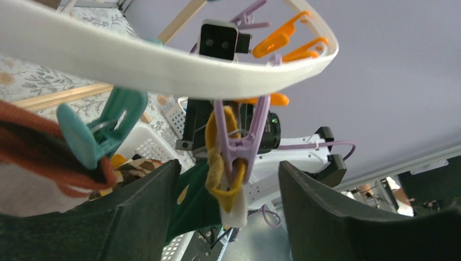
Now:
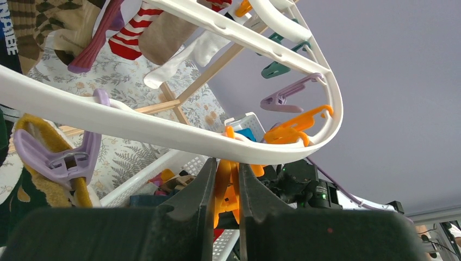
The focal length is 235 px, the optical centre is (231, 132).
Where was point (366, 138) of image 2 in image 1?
[318, 109]
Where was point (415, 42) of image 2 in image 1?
[358, 12]
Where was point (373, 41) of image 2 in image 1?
[321, 11]
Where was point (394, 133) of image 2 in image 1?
[342, 102]
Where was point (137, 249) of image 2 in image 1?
on the gripper
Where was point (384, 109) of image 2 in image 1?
[333, 78]
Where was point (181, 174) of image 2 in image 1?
[134, 158]
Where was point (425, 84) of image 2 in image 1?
[368, 53]
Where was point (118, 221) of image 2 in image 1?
on the gripper
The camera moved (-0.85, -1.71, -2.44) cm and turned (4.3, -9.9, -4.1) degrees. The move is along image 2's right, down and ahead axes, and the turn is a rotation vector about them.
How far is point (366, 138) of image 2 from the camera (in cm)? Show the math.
Match in image 1: (318, 109)
Lens distortion: small
With the camera's turn undone = (318, 109) rotated by (-4.3, 9.9, 4.1) degrees = (368, 134)
Parallax in y = 134 − 138 = -4 px, too small to triangulate
Depth by eye ≈ 77.0 cm
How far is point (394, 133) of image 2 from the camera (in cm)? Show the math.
Match in image 1: (342, 102)
Lens distortion: small
With the camera's turn undone = (342, 102) rotated by (-4.3, 9.9, 4.1) degrees = (397, 128)
Parallax in y = 128 − 133 = -5 px, too small to triangulate
Depth by eye ≈ 72.6 cm
